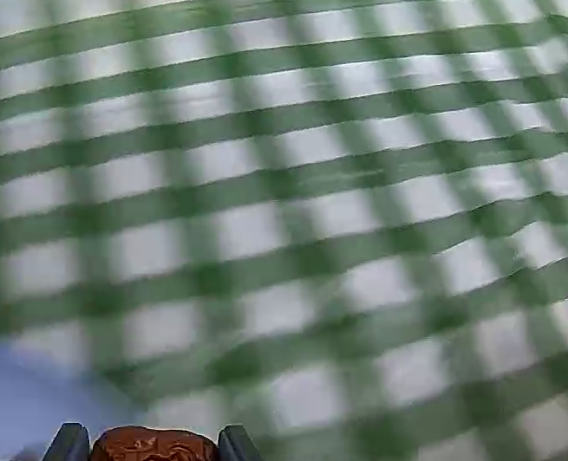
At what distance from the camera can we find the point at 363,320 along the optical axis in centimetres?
34.9

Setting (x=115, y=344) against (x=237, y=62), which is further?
(x=237, y=62)

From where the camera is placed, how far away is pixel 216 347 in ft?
1.078

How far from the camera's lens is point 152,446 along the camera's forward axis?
0.433 ft

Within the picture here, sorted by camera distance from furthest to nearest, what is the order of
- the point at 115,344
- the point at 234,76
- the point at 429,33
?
the point at 429,33 → the point at 234,76 → the point at 115,344

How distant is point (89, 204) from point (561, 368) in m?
0.298

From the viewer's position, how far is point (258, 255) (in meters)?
0.372

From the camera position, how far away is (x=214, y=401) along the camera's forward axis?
308mm

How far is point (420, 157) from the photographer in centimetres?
43.7

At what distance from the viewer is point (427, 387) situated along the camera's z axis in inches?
12.84

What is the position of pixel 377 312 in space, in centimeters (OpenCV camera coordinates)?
(5.3, 4.4, 35.4)

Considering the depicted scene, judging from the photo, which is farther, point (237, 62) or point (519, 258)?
point (237, 62)

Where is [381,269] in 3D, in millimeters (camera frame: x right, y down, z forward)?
(57, 22, 374)

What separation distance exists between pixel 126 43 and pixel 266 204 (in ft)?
0.601

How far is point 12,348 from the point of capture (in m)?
0.285

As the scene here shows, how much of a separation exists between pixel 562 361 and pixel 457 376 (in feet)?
0.232

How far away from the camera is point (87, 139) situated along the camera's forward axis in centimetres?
41.6

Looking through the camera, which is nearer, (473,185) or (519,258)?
(519,258)

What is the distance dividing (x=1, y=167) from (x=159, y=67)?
142 mm

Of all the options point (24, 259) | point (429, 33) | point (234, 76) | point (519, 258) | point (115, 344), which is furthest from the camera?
point (429, 33)

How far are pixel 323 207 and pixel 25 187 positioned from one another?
7.41 inches

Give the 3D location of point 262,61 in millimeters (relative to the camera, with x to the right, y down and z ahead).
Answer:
(-14, -128, 478)

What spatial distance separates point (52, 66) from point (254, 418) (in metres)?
0.308
